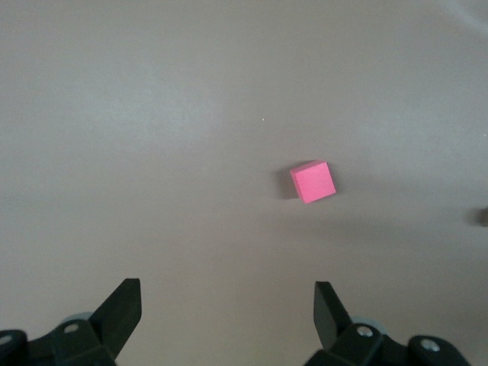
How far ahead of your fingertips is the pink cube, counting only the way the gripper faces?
Something like 37.0 cm.
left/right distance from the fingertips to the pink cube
Estimate: 12.9 cm to the right.
